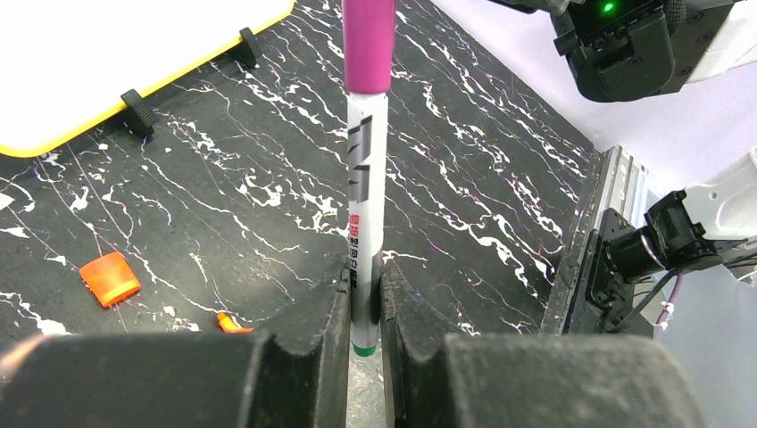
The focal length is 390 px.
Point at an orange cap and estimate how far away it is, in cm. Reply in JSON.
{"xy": [111, 276], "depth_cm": 27.0}
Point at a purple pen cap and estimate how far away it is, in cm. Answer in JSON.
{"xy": [370, 45], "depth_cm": 8.2}
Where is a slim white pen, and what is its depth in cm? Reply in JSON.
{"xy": [365, 205], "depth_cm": 10.6}
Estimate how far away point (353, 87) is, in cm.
8.9
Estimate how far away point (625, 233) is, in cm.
59.3
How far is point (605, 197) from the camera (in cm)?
63.3
